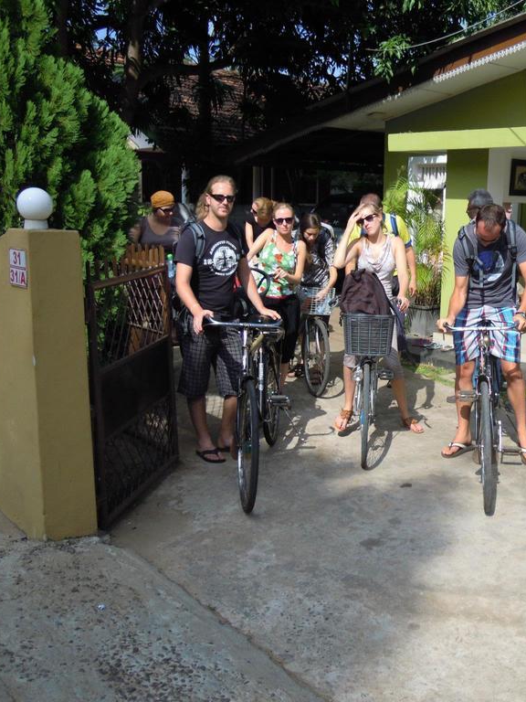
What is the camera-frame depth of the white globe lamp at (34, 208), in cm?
393.0
